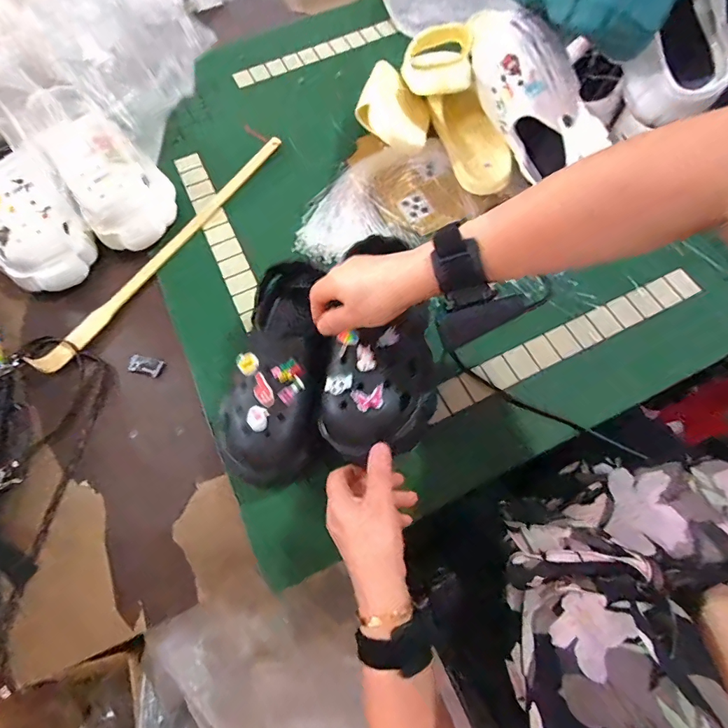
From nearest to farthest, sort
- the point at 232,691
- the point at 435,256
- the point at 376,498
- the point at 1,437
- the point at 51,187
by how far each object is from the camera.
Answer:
the point at 435,256
the point at 376,498
the point at 1,437
the point at 51,187
the point at 232,691

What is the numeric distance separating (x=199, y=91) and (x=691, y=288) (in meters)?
0.81

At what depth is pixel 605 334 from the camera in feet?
1.73

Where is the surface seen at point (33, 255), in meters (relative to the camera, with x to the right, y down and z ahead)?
(-0.415, -0.137, 0.528)

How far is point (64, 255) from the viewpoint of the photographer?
54.2cm

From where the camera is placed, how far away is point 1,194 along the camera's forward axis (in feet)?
1.74

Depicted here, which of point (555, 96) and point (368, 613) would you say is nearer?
point (368, 613)

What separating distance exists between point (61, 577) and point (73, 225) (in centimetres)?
42.6

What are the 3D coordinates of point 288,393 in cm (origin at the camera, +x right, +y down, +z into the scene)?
(-7.6, 3.0, 42.2)

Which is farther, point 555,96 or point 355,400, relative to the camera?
point 555,96

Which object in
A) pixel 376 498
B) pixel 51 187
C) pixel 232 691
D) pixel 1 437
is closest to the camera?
pixel 376 498

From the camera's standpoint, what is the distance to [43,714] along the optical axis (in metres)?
0.78

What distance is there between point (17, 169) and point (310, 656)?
2.536ft

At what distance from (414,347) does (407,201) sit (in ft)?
0.95

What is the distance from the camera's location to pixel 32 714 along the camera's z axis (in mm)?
763

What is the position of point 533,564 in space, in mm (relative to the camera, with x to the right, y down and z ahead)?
(138, 163, 340)

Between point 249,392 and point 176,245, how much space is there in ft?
0.97

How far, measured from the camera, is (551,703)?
0.867 ft

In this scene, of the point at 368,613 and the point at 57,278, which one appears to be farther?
the point at 57,278

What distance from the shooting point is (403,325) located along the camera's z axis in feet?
1.38

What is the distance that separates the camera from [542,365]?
0.52 meters

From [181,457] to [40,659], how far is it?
23.0cm

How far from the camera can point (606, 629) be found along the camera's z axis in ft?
0.84
